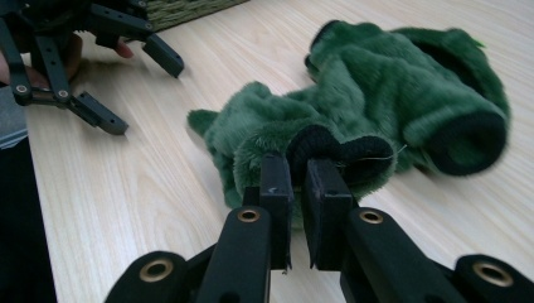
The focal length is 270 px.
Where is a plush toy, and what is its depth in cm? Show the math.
Position in the image: (401, 109)
Edge pixels: (205, 141), (496, 76)
Size in pixels = sqrt((496 - 205)^2 + (141 - 76)^2) = 298 px
True size ≈ 21.5 cm
Depth = focal length * true size / size in pixels = 270 * 21.5 / 298 = 19.5 cm
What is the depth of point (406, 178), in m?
0.201
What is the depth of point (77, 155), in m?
0.226
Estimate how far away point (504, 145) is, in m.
0.160
